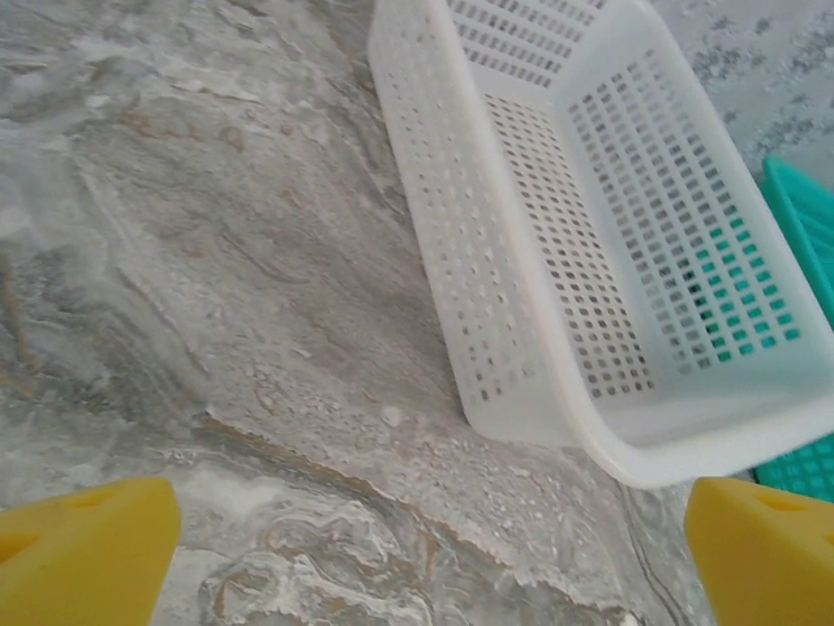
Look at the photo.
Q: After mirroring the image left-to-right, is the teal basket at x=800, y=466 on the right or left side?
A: left
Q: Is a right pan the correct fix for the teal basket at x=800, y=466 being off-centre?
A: yes
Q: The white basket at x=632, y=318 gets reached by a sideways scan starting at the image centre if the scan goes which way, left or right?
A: right
